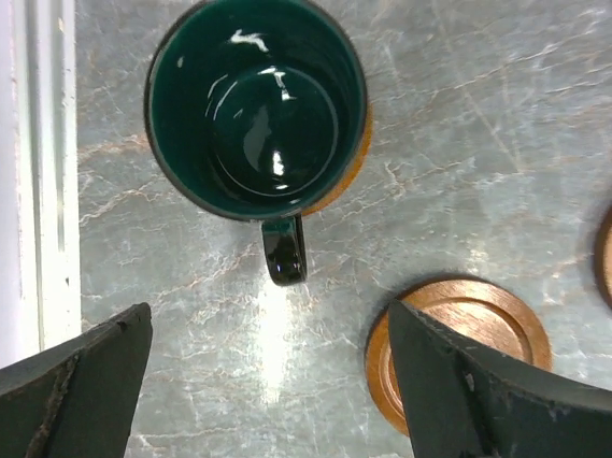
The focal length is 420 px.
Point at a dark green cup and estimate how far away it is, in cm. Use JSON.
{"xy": [257, 102], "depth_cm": 24.0}
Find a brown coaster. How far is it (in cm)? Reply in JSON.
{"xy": [477, 309], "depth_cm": 25.0}
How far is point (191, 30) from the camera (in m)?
0.165
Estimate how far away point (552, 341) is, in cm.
25.7
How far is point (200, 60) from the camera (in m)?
0.185
